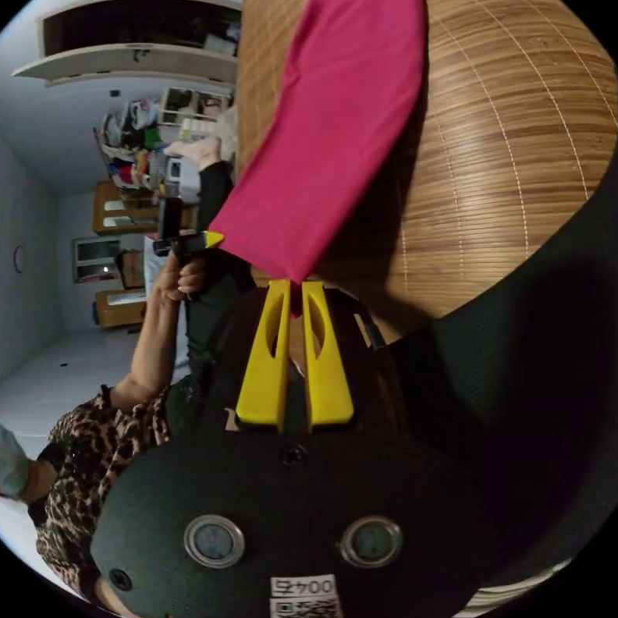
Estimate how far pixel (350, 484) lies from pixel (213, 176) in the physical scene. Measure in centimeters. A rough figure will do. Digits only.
90
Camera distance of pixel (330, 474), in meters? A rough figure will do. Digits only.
0.05
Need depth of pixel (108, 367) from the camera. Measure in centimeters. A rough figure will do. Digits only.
264
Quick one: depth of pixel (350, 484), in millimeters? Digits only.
43
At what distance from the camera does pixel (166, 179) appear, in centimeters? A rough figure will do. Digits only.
211
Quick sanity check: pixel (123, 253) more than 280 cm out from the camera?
Yes.
